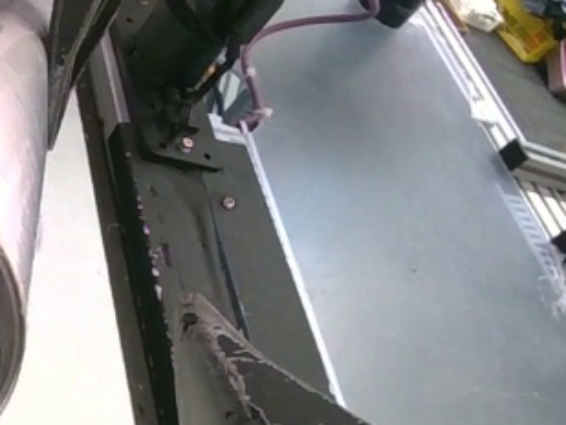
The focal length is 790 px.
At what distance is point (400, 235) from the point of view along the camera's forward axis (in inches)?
28.11

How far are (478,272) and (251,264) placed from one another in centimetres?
27.3

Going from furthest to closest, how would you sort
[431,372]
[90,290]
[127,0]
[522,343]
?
[522,343] → [127,0] → [431,372] → [90,290]

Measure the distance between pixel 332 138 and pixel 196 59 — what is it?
18.9 cm

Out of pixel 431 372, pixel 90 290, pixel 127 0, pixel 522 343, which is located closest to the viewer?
pixel 90 290

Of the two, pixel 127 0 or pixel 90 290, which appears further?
pixel 127 0

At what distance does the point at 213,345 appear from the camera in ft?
0.37

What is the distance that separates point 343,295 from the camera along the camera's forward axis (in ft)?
2.00

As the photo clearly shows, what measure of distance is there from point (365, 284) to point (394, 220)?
0.10 m

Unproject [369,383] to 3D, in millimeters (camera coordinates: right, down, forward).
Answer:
(55, 117, 565)

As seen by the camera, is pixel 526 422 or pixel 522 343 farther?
pixel 522 343

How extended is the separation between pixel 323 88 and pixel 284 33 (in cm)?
7.3

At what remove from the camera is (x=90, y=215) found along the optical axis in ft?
1.64

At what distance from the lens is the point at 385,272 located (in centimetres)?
66.3

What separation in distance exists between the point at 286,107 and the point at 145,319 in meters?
0.31

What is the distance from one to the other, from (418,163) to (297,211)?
0.722 ft

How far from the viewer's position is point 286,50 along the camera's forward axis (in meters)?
0.81

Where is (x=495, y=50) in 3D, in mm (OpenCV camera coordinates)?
(913, -727, 3845)

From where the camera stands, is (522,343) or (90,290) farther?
(522,343)

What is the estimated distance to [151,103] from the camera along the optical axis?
0.59 m

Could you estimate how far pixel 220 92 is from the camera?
673 millimetres

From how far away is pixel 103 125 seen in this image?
1.890 feet

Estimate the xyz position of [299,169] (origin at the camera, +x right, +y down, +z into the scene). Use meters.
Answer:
(0.010, -0.036, 0.680)
